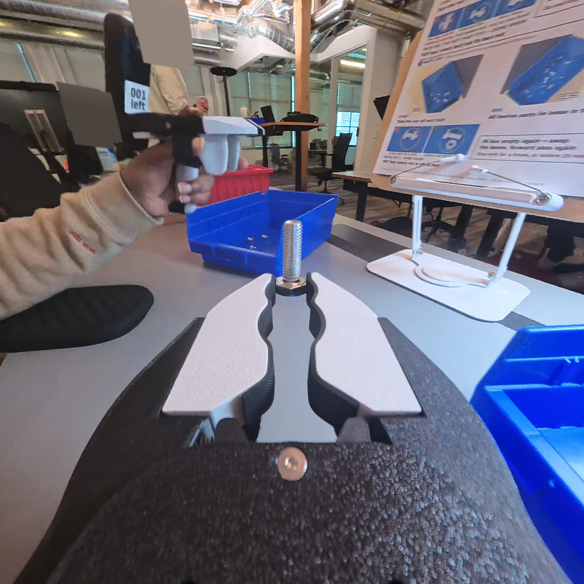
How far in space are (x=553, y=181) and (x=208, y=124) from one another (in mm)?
377

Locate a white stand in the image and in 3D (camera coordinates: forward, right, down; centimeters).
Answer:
(449, 278), at (42.4, 27.2, -2.4)

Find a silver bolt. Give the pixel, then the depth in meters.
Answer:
(292, 249), 0.123 meters

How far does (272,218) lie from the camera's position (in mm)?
702

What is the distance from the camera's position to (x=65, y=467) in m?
0.190

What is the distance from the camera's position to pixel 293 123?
2.933 m

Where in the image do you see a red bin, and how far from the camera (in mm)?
(243, 183), 887 mm

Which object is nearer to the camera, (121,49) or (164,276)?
(121,49)

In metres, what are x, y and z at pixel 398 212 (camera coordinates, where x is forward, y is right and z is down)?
(3.930, 1.710, -1.276)

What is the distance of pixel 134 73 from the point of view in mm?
268

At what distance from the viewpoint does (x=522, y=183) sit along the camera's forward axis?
274mm

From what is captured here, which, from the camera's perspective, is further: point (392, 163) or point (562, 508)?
point (392, 163)

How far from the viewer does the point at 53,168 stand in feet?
7.846

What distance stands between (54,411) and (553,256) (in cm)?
243.9

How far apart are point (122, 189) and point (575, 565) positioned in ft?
1.624

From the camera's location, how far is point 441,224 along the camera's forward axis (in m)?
2.618

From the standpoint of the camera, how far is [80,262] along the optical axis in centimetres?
31.5

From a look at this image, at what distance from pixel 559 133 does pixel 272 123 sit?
10.958 feet

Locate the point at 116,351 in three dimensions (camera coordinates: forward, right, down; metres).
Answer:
(0.296, -0.212, 0.072)

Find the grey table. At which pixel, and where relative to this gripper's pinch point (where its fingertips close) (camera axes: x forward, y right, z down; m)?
(95,394), offset (0.100, -0.196, 0.111)

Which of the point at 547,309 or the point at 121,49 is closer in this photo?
the point at 121,49

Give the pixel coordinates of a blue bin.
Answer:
(303, 208)
